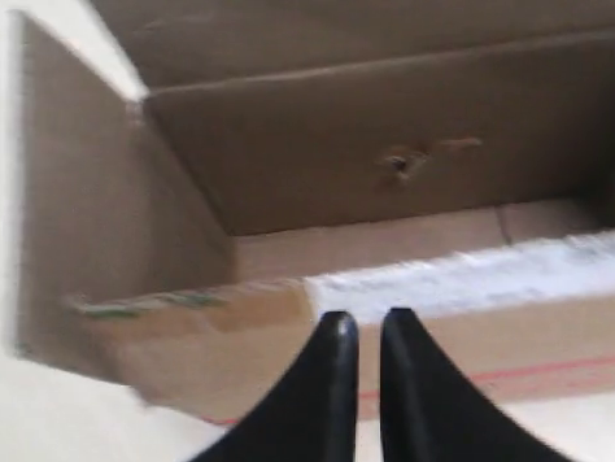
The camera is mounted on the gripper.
What is the true 3D distance from the surface at (199, 244) to the surface at (497, 177), in cm? Just the number.

18.9

What is the true 3D distance from the surface at (418, 379) to the surface at (536, 31), in cm? Just the number.

23.1

What is the true 3D distance from the surface at (366, 197) to the surface at (541, 205), in cm? Just the number.

12.7

Is it the surface at (199, 244) or the surface at (598, 326) that's farther from the camera?

surface at (199, 244)

